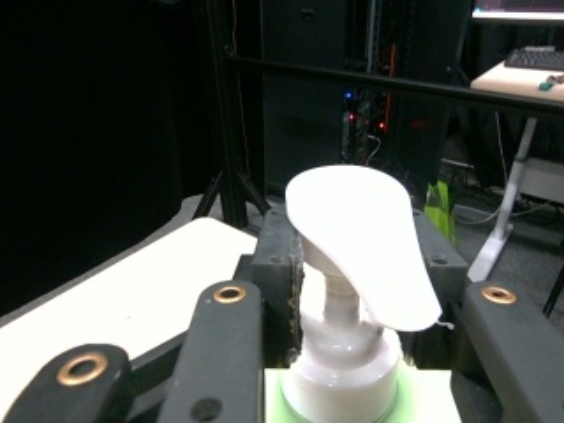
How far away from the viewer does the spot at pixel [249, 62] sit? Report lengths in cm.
~131.9 cm
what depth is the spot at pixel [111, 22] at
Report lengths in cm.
~121.5 cm
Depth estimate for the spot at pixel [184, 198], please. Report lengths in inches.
~69.2 in
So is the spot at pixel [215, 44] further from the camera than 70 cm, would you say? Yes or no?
yes
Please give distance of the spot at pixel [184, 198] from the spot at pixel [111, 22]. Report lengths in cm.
~76.2 cm
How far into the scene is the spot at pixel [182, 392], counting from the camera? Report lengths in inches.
~2.0 in
